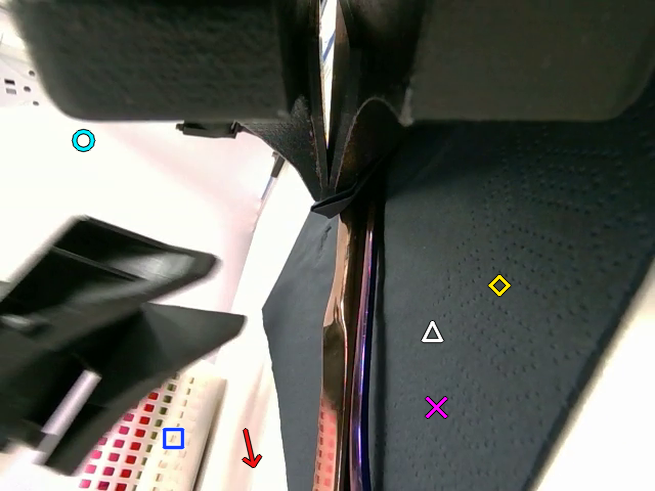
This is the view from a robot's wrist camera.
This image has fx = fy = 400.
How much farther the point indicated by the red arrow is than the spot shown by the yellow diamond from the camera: 126 millimeters.
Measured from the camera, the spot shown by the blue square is 352 millimeters away.
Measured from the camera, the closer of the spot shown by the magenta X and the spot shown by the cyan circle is the spot shown by the magenta X.
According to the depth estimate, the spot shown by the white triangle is 78 millimeters from the camera.
